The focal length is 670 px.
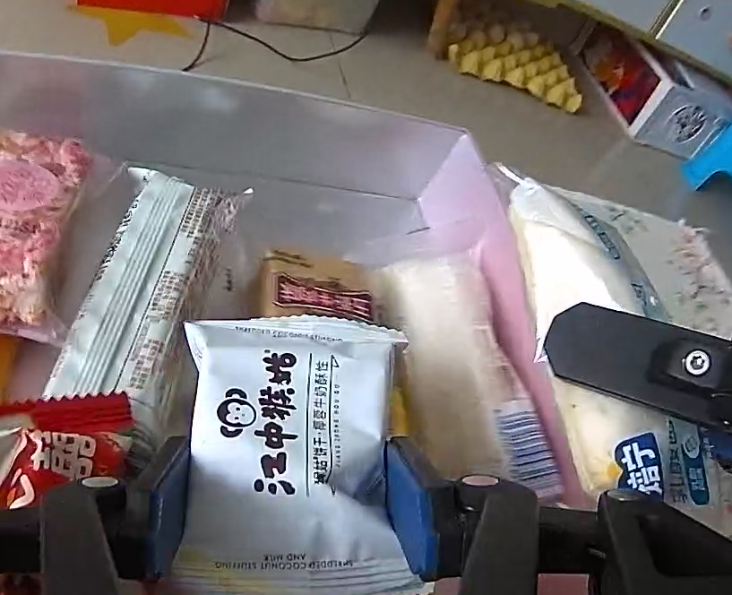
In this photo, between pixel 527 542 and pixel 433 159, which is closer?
pixel 527 542

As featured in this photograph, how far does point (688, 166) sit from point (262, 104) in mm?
1061

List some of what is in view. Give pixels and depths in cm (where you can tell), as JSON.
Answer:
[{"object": "pink candy bag", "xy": [8, 237], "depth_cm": 13.5}, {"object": "brown packet", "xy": [317, 295], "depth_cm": 17.5}, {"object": "long white packet", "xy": [151, 299]}, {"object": "white monkey-logo snack packet", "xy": [290, 425], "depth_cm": 12.6}, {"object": "bread roll", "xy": [452, 344]}, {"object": "floor", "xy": [21, 18], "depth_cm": 65.6}]

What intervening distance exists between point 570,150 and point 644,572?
0.936 m

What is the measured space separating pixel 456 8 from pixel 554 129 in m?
0.238

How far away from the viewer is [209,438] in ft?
0.399

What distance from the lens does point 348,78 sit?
0.811 metres

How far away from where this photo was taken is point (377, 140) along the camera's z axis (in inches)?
8.46

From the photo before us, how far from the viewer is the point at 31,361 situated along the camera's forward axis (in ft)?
0.453

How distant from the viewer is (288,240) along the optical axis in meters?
0.207

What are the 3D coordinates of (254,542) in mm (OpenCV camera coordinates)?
(-20, 46, 117)

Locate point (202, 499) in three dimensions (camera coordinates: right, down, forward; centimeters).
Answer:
(-3.0, 3.8, 11.8)

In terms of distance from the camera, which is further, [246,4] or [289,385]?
[246,4]

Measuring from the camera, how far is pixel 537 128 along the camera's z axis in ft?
3.050

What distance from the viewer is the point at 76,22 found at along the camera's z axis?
0.684m

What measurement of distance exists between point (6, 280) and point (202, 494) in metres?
0.064

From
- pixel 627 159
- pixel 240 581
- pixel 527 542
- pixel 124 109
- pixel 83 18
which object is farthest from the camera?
pixel 627 159

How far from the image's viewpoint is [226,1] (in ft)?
2.432
